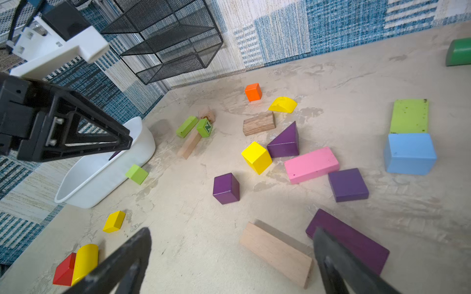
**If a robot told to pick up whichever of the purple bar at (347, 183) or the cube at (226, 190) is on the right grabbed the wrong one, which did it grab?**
the cube

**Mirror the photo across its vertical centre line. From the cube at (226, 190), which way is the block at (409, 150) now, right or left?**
left

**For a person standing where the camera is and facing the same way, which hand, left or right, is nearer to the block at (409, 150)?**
right

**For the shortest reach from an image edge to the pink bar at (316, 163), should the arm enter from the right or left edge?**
right

